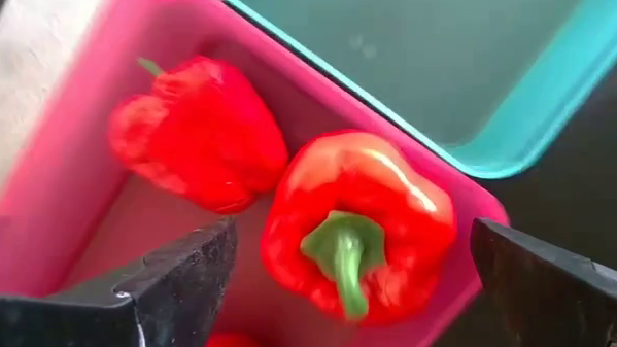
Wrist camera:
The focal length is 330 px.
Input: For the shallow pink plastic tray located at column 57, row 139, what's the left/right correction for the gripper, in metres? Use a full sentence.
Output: The side-to-side move that centers the gripper on the shallow pink plastic tray located at column 57, row 139 is 0.144 metres to the left.
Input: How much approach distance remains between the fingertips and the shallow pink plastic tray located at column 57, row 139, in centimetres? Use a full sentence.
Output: The approach depth from the fingertips to the shallow pink plastic tray located at column 57, row 139 is about 6.2 centimetres.
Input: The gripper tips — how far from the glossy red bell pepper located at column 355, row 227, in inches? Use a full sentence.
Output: Measured from the fingertips, the glossy red bell pepper located at column 355, row 227 is 0.2 inches away.
